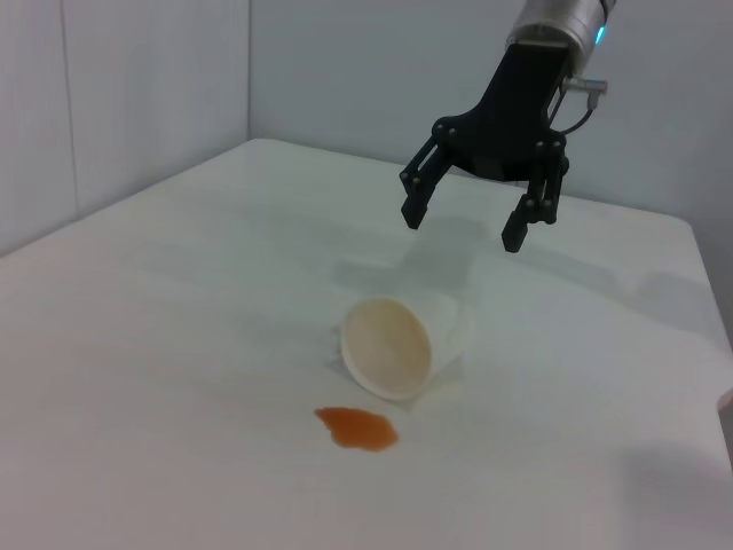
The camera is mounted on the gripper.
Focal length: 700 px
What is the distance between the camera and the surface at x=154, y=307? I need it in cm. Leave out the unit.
53.2

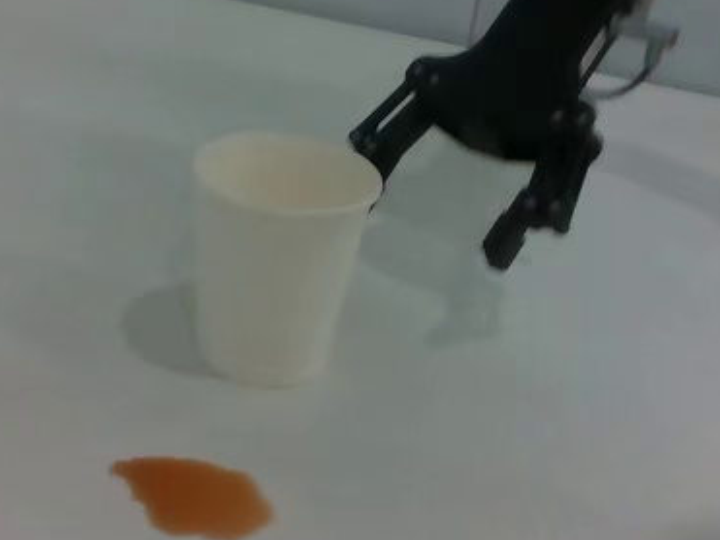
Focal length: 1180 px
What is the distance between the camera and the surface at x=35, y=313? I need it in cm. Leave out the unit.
46.2

